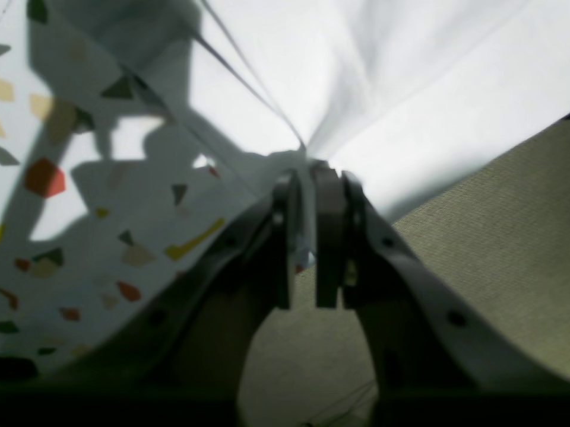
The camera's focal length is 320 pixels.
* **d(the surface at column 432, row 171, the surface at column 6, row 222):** 171 mm
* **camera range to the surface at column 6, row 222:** 131 mm
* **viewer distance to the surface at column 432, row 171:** 138 mm
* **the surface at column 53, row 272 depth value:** 140 mm
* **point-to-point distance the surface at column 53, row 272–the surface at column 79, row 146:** 56 mm
